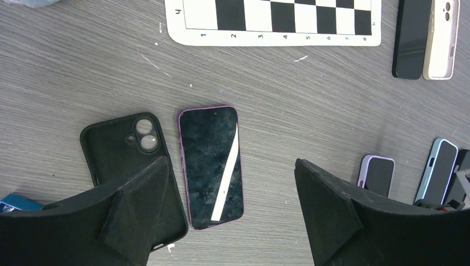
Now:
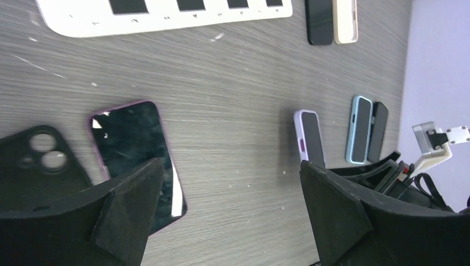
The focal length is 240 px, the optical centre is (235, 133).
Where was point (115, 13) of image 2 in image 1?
[219, 28]
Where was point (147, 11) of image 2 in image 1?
[245, 29]
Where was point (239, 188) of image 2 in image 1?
[294, 206]
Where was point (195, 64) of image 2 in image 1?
[277, 80]
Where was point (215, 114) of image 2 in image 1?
[286, 130]
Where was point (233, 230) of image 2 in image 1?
[280, 246]
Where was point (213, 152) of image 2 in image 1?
[276, 165]
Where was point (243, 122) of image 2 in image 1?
[310, 142]
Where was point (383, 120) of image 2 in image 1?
[467, 171]
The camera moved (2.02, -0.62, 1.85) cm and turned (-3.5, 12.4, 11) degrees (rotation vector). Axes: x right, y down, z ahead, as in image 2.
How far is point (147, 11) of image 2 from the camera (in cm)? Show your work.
Match in image 1: (245, 29)
Lens distortion: small
With the camera's turn undone = (245, 29) rotated by (3.5, -12.4, -11) degrees = (170, 13)
Disparity in x = 170 - 147 = 23 px
Pixels from centre = 170 - 235 = -65 px
Depth = (focal length * move right - pixels from centre * move ahead) / disparity = (240 * 2.02 - (-65) * 1.85) / 23 = (484.8 - (-120.25)) / 23 = 605.05 / 23 = 26.3 cm
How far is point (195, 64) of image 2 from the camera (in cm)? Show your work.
Match in image 1: (277, 80)
Lens distortion: small
With the camera's turn undone = (277, 80) rotated by (3.5, -12.4, -11) degrees = (213, 63)
Disparity in x = 213 - 195 = 18 px
Pixels from centre = 213 - 235 = -22 px
Depth = (focal length * move right - pixels from centre * move ahead) / disparity = (240 * 2.02 - (-22) * 1.85) / 18 = (484.8 - (-40.7)) / 18 = 525.5 / 18 = 29.2 cm
